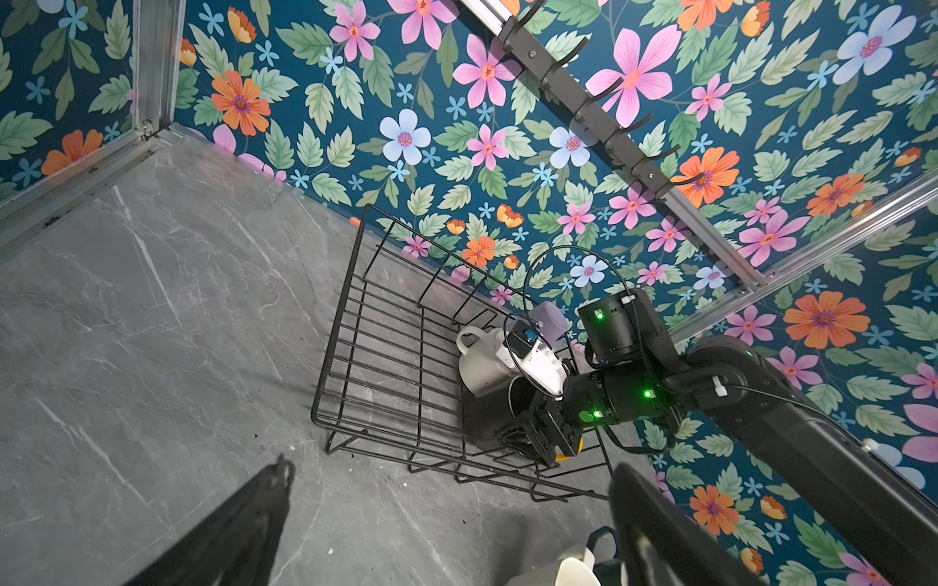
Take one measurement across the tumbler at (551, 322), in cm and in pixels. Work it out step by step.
Real span ~ 6.4 cm
Opposite edges: (539, 305), (561, 336)
Span in the image = sqrt((561 - 539)**2 + (336 - 305)**2) = 38 px
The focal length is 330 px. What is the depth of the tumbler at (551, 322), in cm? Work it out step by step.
Distance from the camera = focal length * real span / span in the image = 330 * 6.4 / 38 = 55.6 cm
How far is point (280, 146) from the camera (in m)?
0.576
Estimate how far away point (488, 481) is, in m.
0.465
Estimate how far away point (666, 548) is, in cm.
8.0
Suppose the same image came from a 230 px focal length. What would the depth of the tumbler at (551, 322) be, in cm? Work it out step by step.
Distance from the camera = focal length * real span / span in the image = 230 * 6.4 / 38 = 38.7 cm
